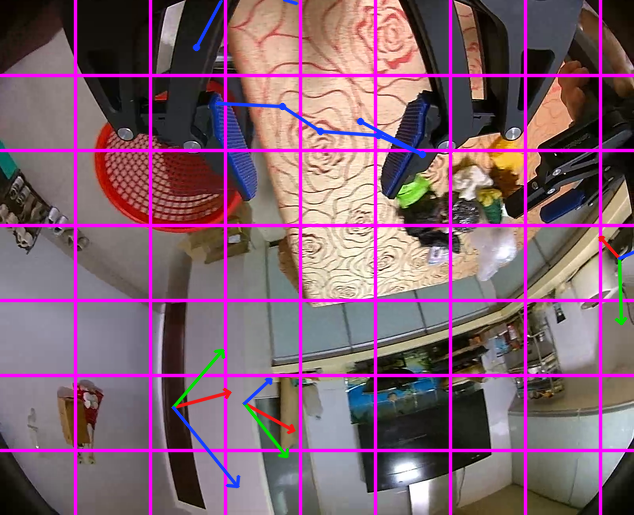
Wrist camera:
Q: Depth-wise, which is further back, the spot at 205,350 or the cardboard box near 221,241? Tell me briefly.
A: Probably the cardboard box near 221,241.
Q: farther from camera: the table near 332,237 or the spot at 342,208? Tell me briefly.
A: The table near 332,237 sits farther back.
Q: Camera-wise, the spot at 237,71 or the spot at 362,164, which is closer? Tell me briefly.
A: The spot at 237,71 is the nearer one.
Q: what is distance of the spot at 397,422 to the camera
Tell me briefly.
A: About 1176 millimeters from the camera.
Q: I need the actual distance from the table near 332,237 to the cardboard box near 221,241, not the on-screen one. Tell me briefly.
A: ~821 millimeters
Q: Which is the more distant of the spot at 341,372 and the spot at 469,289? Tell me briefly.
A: I think the spot at 341,372.
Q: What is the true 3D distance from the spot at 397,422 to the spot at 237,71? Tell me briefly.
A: Just about 1657 millimeters.
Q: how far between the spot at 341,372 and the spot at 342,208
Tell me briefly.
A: It's about 1305 millimeters.
